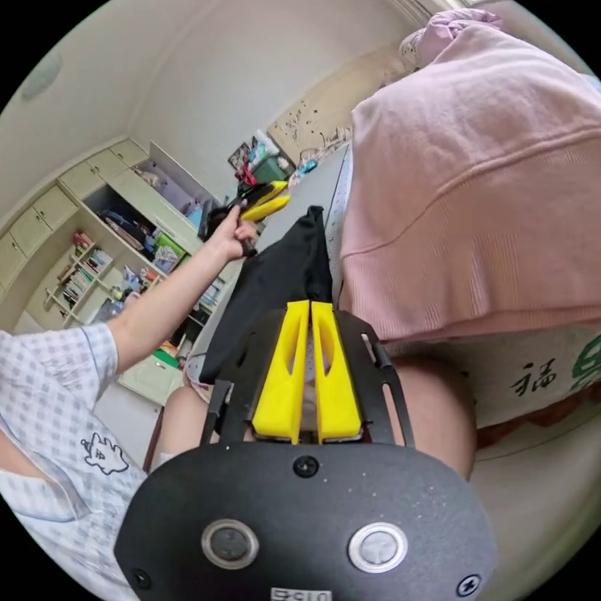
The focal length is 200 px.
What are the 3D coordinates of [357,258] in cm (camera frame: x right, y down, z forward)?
(6.6, -5.0, 23.2)

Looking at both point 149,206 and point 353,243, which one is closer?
point 353,243

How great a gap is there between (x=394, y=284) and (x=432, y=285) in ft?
0.136

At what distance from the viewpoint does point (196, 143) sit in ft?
9.491

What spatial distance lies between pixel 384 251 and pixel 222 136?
13.558 ft

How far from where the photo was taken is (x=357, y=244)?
23.9 centimetres

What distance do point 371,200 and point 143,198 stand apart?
14.465ft

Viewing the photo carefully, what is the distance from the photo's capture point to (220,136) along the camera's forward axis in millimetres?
2817

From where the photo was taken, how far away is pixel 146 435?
2.591 m

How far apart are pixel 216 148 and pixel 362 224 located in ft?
13.651

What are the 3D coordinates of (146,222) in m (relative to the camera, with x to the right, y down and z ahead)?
(-2.816, -1.439, 2.995)

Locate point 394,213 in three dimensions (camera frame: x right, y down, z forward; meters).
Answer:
(0.102, -0.096, 0.198)

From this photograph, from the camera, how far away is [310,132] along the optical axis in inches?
99.96

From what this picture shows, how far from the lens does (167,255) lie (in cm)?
312.7

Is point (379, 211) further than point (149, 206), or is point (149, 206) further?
point (149, 206)

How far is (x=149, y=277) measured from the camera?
9.388 ft

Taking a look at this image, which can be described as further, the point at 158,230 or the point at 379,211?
the point at 158,230

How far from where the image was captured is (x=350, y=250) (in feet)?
0.793

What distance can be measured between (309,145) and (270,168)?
0.714 m

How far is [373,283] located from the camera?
0.689ft

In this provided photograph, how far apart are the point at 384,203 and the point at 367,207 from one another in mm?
36
